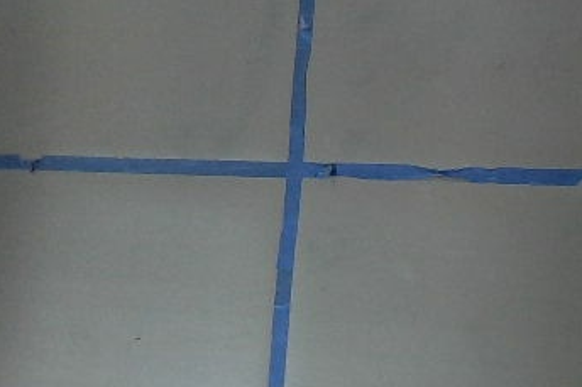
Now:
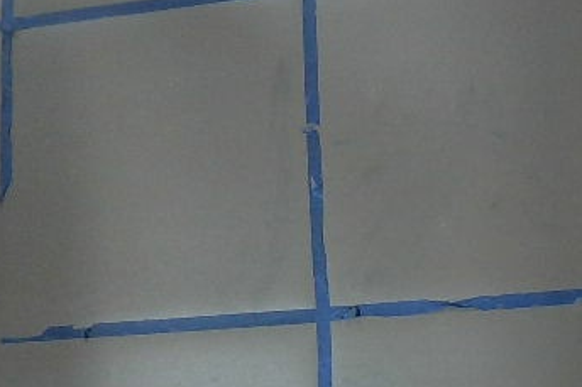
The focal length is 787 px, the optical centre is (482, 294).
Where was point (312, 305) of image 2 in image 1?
[284, 158]
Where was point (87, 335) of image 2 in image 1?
[33, 167]
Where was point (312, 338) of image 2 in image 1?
[279, 195]
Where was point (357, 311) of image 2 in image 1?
[333, 170]
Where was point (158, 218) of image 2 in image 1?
[127, 47]
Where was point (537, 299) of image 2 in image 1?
[536, 177]
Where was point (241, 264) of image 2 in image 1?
[211, 105]
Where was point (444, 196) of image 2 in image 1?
[446, 52]
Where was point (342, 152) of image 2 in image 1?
out of view
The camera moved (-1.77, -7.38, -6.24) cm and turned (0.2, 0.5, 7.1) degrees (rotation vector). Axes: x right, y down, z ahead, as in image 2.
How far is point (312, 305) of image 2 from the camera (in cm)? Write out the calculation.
Same point in image 1: (284, 158)
Lens distortion: small
Corrected for the turn = (284, 158) rotated by (-0.2, -0.5, -7.1) degrees = (262, 186)
Parallax in y = 186 - 305 = -119 px
Pixels from centre = 186 - 294 = -108 px
Depth = (focal length * move down - pixels from centre * move ahead) / parallax = (787 * (-7.38) - (-108) * (-6.24)) / (-119) = (-5808.06 - 673.92) / (-119) = -6481.98 / (-119) = 54.5 cm
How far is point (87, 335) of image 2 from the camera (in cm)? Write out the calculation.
Same point in image 1: (33, 167)
Lens distortion: small
Corrected for the turn = (33, 167) rotated by (-0.2, -0.5, -7.1) degrees = (12, 226)
Parallax in y = 226 - 335 = -109 px
Pixels from centre = 226 - 294 = -68 px
Depth = (focal length * move down - pixels from centre * move ahead) / parallax = (787 * (-7.38) - (-68) * (-6.24)) / (-109) = (-5808.06 - 424.32) / (-109) = -6232.38 / (-109) = 57.2 cm
